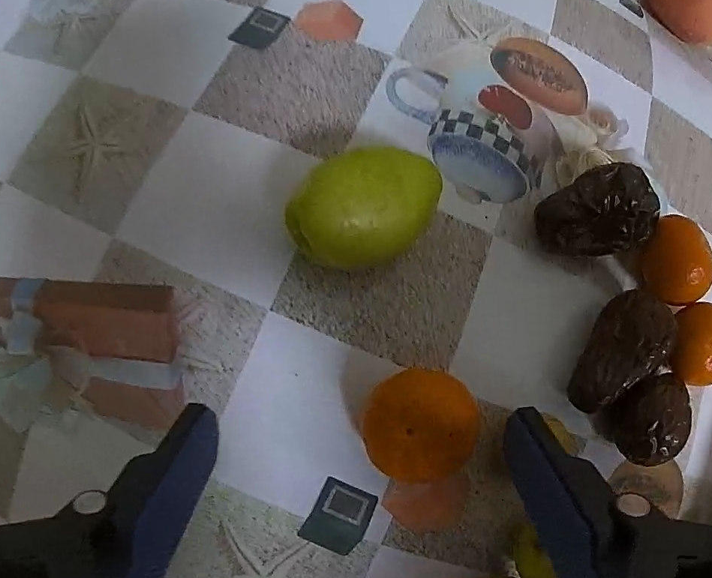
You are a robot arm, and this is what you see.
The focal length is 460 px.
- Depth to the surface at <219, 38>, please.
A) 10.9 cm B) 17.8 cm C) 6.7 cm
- B) 17.8 cm
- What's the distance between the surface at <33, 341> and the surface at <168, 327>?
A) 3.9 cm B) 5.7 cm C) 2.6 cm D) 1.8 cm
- B) 5.7 cm
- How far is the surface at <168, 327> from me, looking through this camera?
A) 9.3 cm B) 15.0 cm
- B) 15.0 cm
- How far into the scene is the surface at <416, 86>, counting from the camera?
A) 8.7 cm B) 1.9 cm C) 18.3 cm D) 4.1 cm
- C) 18.3 cm
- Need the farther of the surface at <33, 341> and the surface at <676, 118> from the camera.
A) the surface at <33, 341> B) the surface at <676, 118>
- B) the surface at <676, 118>
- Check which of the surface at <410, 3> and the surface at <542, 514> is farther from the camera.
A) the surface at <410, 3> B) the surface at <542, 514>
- A) the surface at <410, 3>
